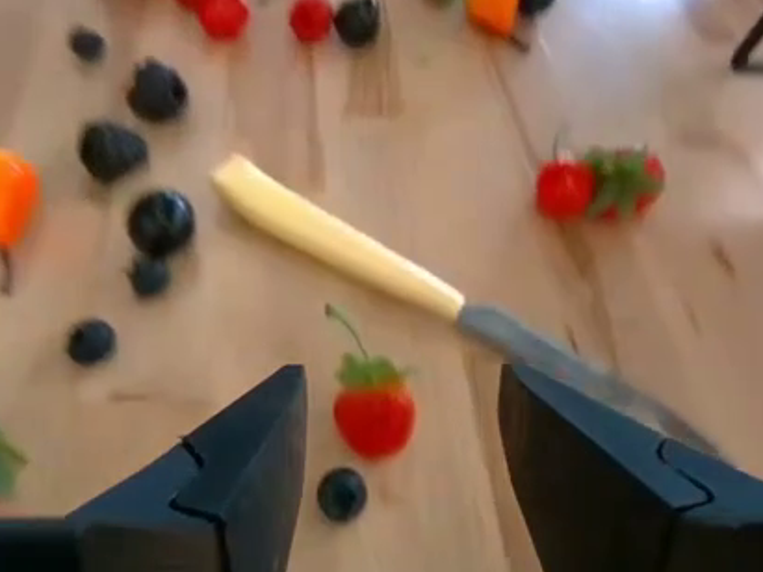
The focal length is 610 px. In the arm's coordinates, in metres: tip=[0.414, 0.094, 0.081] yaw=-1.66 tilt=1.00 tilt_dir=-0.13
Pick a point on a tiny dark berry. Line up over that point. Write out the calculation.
Tiny dark berry: at (344, 483)
Going straight down, the gripper lands at: (375, 531)
Error right in the picture ≈ -0.009 m
Error up in the picture ≈ 0.010 m
Picture right, in the arm's axes = (cos(yaw), sin(yaw)) = (cos(-1.66), sin(-1.66)) = (-0.089, -0.996)
Picture up, in the arm's axes = (-sin(yaw), cos(yaw)) = (0.996, -0.089)
Move = error right × picture right + error up × picture up = -0.009 × (-0.089, -0.996) + 0.010 × (0.996, -0.089) = (0.011, 0.008) m
Target = tip + move = (0.414, 0.094) + (0.011, 0.008) = (0.425, 0.102) m
Length of the move = √(0.011² + 0.008²) = 0.014 m
Lined up to begin with (within 0.02 m)? 0.014 < 0.02, so yes
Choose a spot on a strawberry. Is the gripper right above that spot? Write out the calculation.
Strawberry: at (372, 405)
Going straight down, the gripper lands at: (375, 531)
Error right in the picture ≈ -0.001 m
Error up in the picture ≈ 0.033 m
Picture right, in the arm's axes = (cos(yaw), sin(yaw)) = (cos(-1.66), sin(-1.66)) = (-0.089, -0.996)
Picture up, in the arm's axes = (-sin(yaw), cos(yaw)) = (0.996, -0.089)
Move = error right × picture right + error up × picture up = -0.001 × (-0.089, -0.996) + 0.033 × (0.996, -0.089) = (0.033, -0.002) m
Target = tip + move = (0.414, 0.094) + (0.033, -0.002) = (0.447, 0.092) m
Length of the move = √(0.033² + (-0.002)²) = 0.033 m
Lined up (within 0.02 m)? 0.033 ≥ 0.02, so no
